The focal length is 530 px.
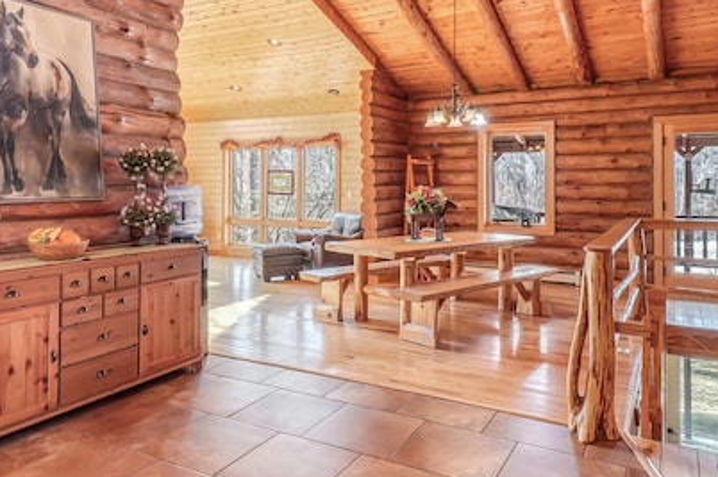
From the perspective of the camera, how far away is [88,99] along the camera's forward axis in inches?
141

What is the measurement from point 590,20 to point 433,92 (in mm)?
2647

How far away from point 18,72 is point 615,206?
6614mm

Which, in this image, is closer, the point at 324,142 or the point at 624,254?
the point at 624,254

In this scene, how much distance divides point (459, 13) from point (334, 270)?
342 cm

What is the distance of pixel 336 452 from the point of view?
2.69m

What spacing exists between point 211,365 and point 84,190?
60.1 inches

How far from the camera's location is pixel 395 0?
5876 millimetres

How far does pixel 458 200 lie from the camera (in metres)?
8.10

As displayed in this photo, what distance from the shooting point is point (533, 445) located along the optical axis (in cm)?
271

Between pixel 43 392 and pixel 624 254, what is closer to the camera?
pixel 43 392

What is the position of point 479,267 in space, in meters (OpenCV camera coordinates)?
(1.78, 0.41, 7.70)

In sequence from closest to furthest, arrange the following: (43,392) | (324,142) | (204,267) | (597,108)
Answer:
(43,392) → (204,267) → (597,108) → (324,142)

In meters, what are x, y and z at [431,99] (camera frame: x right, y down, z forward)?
(1.14, -2.18, 8.10)

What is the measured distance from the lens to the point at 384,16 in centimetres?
655

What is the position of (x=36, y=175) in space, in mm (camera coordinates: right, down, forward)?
(-1975, -390, 3326)

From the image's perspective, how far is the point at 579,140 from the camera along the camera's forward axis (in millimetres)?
7119

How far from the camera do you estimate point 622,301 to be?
18.7 feet

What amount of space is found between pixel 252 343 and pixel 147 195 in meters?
1.50

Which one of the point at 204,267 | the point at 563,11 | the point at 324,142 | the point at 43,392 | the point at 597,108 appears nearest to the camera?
the point at 43,392

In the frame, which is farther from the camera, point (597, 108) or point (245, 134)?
point (245, 134)

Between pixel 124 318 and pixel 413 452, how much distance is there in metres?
1.93

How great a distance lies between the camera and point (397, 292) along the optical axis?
182 inches
